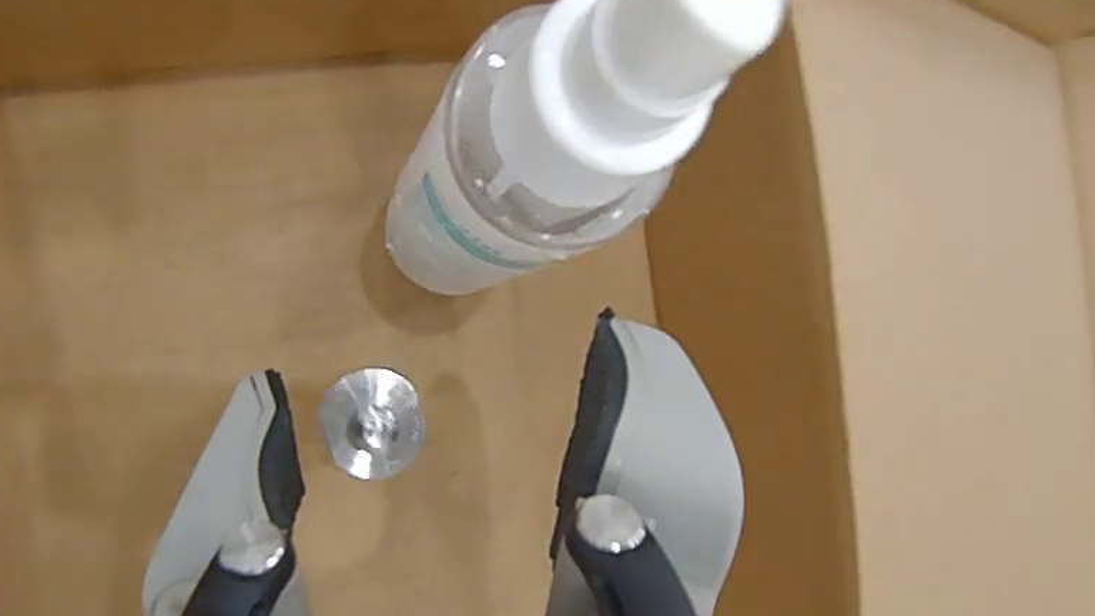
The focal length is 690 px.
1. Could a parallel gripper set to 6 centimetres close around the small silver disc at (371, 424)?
yes
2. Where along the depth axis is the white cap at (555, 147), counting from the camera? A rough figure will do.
Around 9 centimetres.
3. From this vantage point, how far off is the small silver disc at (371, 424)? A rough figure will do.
Close to 20 centimetres.
